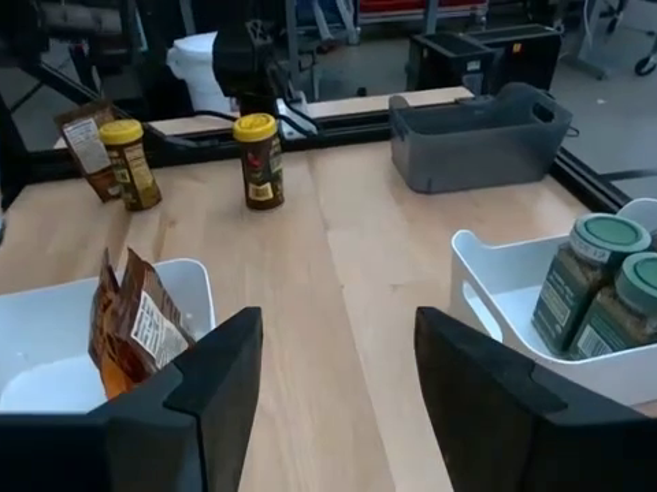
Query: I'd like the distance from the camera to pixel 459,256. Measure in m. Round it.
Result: approx. 0.34 m
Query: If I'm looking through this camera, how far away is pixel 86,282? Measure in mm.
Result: approx. 336 mm
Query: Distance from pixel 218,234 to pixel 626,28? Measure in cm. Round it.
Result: approx. 489 cm
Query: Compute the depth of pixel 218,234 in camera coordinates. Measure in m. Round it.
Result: approx. 0.51 m
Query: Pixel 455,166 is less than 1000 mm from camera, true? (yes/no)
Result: yes
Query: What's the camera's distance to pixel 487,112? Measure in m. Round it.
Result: approx. 0.67 m
